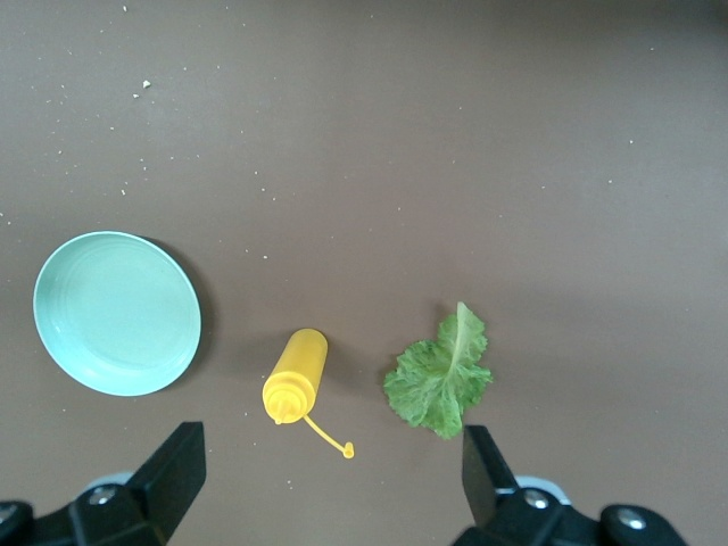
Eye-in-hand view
Would pushing the yellow squeeze bottle at (291,386) away from the lettuce send it rightward in this image?
(A) no (B) yes

A

Would light from a torch held at the lettuce have to travel right or left across the picture to reach the yellow squeeze bottle at (291,386)?
(A) left (B) right

A

